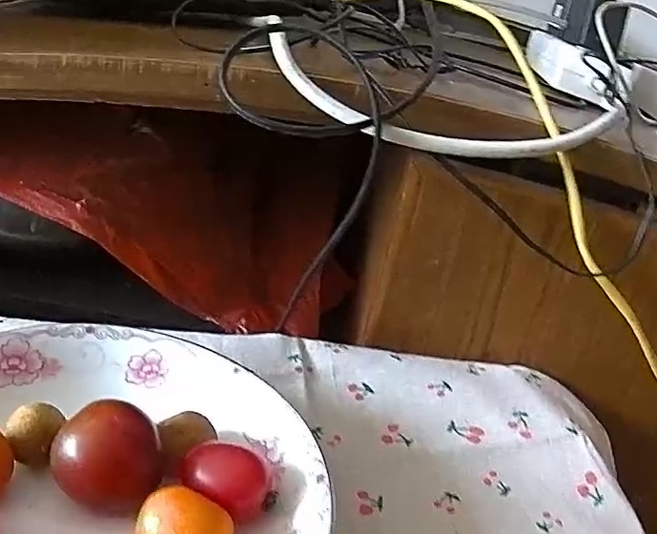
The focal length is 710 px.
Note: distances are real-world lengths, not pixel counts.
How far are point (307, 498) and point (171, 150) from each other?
266mm

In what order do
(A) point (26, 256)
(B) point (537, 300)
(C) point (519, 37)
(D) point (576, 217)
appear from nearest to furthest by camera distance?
(D) point (576, 217)
(B) point (537, 300)
(A) point (26, 256)
(C) point (519, 37)

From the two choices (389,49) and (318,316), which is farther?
(318,316)

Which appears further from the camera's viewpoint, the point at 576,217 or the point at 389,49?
the point at 389,49

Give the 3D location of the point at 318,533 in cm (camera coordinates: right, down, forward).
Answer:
(-0.2, 8.8, 22.3)

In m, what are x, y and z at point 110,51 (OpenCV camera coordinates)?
(-0.099, -0.105, 0.315)

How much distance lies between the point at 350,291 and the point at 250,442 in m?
0.231

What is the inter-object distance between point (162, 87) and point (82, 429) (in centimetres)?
16.2

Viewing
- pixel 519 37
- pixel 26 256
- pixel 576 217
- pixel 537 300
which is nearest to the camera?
pixel 576 217

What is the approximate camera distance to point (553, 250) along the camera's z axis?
0.343 m

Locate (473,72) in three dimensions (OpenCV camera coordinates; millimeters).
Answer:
(90, -120, 416)

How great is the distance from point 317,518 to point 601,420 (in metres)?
0.224

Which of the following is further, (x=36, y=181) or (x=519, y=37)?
(x=519, y=37)

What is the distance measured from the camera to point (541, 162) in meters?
0.329

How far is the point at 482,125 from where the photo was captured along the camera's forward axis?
325mm

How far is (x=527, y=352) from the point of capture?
37.5 centimetres

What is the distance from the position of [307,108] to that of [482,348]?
0.159 m

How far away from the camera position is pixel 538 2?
0.595m

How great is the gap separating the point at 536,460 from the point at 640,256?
11.8cm

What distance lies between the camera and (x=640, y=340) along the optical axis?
0.336 m

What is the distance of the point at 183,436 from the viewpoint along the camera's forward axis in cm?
25.9

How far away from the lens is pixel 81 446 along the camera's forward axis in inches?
9.04

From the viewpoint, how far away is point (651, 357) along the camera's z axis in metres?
0.338
